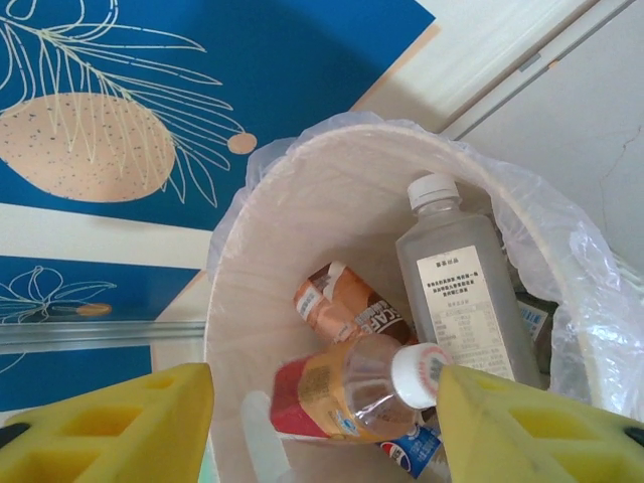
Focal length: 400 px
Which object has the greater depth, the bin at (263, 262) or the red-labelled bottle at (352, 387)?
The bin is the more distant one.
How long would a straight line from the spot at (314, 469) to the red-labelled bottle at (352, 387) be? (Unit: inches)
Roughly 5.2 inches.
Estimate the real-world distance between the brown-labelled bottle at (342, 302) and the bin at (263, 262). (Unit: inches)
Somewhere around 2.7 inches.
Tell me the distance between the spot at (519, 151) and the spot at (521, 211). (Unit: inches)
13.7 inches or so.
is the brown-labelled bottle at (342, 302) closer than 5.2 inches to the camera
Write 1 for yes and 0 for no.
0
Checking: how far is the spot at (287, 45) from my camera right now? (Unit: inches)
The spot at (287, 45) sits about 14.4 inches away.
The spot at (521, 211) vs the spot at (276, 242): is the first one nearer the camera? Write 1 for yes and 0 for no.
1
